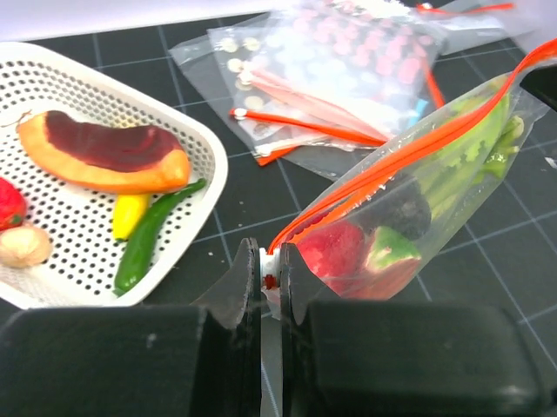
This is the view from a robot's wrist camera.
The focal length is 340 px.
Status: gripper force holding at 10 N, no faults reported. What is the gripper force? 10 N
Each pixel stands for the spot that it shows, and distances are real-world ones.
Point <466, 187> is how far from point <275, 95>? around 356 mm
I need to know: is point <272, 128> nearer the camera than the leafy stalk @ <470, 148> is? no
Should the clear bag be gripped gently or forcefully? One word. Gently
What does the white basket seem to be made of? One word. Plastic
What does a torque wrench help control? How tightly a bolt is turned
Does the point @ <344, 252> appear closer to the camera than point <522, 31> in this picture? yes
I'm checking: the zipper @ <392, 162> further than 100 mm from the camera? yes
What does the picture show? A gripper holds the end of an orange-edged clear bag of colourful food items, beside a white basket of produce and more bags on a dark gridded surface.
